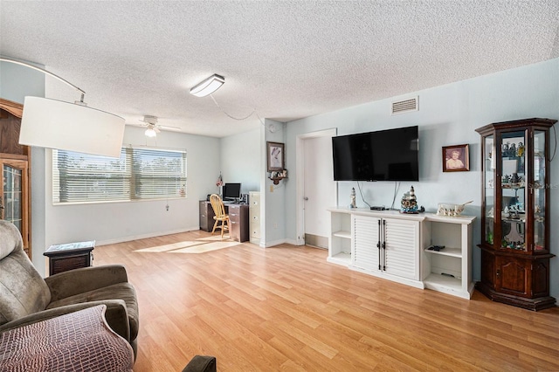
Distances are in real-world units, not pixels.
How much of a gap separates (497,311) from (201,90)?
397 cm

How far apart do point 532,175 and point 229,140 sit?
5.85 metres

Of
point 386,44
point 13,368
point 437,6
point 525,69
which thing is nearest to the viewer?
point 13,368

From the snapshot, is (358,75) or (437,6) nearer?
(437,6)

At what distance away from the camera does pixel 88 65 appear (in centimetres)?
252

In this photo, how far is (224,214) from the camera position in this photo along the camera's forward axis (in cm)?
560

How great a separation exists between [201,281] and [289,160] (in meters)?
2.87

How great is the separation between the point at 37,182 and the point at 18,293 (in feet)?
4.81

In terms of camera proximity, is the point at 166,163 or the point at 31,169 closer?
the point at 31,169

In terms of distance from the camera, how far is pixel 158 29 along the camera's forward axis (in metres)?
1.93

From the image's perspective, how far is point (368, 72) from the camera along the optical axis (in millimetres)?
2734

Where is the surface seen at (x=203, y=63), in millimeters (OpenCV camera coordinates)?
(-773, -1255, 2494)

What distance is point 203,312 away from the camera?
2428mm

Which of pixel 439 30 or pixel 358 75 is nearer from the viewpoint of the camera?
pixel 439 30

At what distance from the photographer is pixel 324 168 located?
469cm

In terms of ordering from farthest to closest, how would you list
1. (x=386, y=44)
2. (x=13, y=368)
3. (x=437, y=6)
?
1. (x=386, y=44)
2. (x=437, y=6)
3. (x=13, y=368)

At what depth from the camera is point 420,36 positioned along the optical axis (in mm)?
2059

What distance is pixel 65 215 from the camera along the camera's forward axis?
466 cm

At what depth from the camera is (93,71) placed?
2.64m

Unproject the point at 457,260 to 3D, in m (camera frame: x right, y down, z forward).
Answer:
(2.23, 0.94, 3.06)

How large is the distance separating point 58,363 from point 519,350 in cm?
280

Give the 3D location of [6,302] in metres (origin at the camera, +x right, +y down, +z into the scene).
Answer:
(-1.47, 0.63, 1.31)

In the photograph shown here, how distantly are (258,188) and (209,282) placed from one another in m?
2.99
